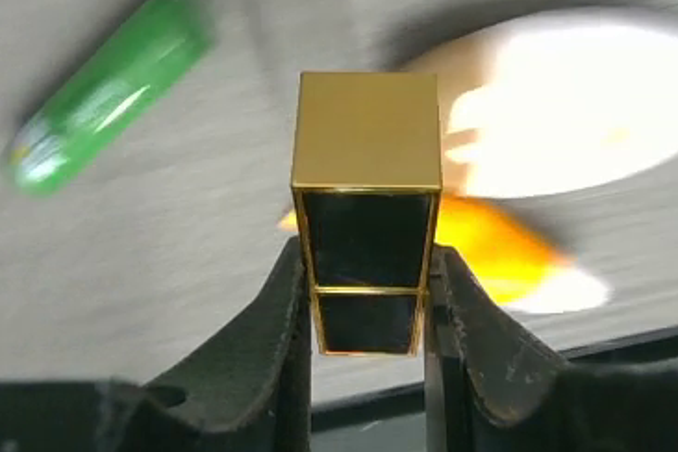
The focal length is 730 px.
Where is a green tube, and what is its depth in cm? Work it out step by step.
Location: (163, 37)
Edge pixels: (82, 69), (131, 121)
Size in the image = √((131 - 82)² + (121 - 69)²) = 71 px
Actual size ≈ 1.8 cm
Depth = focal length · actual size / size in the image = 730 · 1.8 / 71 = 18.5 cm
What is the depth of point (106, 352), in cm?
28.3
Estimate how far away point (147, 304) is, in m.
0.267
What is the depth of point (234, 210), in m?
0.241
